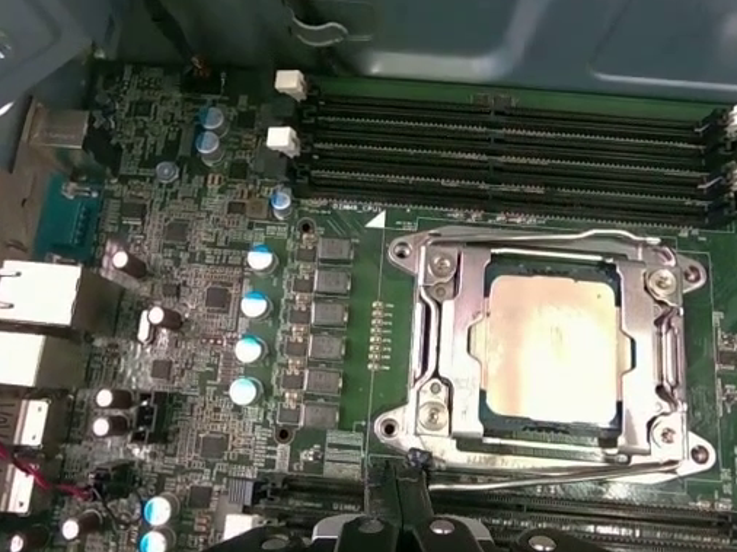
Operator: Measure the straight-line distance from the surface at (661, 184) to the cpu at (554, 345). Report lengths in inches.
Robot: about 2.7 inches
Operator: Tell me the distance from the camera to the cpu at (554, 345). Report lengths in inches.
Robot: about 7.0 inches
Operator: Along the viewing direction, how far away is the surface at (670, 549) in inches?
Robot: about 6.6 inches
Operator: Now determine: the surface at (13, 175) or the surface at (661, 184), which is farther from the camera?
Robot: the surface at (661, 184)
